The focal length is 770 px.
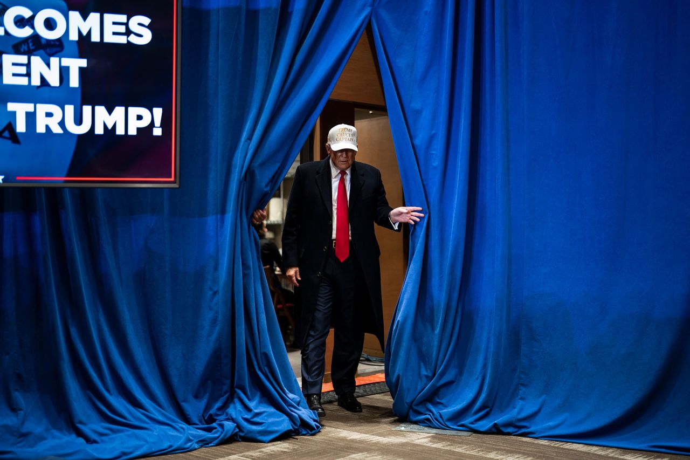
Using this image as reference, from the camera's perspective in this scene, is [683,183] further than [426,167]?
No

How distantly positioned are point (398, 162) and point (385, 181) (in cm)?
200

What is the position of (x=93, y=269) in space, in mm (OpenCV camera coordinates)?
(-1108, 173, 3383)

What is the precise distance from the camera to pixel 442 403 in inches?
154

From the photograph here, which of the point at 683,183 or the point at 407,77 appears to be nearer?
the point at 683,183

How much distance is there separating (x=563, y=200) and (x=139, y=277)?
203 cm

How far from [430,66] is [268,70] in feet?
2.87

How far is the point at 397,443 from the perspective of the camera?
11.3 feet

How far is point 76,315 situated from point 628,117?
8.60 feet

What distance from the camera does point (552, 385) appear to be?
367 centimetres

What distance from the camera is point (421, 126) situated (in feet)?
13.3

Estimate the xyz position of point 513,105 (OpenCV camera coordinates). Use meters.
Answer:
(0.85, -0.62, 3.86)

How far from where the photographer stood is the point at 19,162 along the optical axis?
3.03 meters

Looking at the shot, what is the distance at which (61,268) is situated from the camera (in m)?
3.31

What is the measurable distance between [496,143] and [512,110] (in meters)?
0.18

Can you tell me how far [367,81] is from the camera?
519 cm

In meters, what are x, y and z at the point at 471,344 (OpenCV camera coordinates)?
(0.64, 0.58, 3.91)

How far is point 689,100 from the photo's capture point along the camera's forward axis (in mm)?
3357

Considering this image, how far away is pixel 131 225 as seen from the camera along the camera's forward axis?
349 cm

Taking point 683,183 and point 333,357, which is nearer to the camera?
point 683,183

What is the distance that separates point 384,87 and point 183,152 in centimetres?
115
